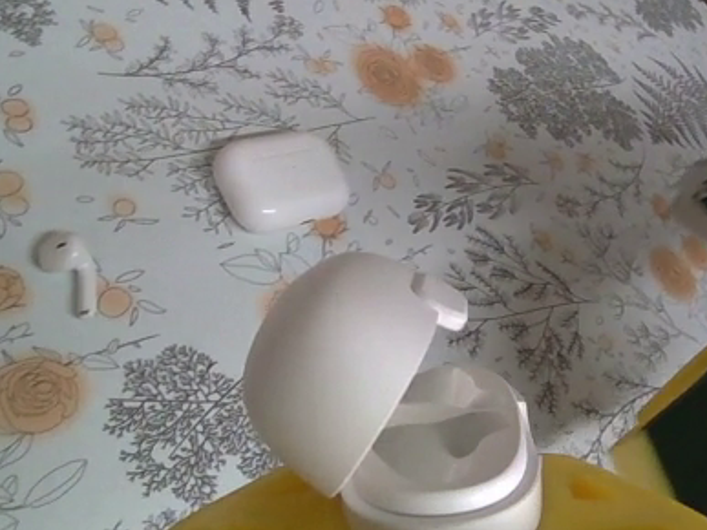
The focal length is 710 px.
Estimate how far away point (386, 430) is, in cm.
7.4
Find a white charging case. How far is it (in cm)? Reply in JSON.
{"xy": [280, 180], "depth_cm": 31.0}
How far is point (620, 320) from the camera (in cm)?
40.9
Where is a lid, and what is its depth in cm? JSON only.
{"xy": [340, 344], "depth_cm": 6.7}
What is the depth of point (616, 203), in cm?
46.8
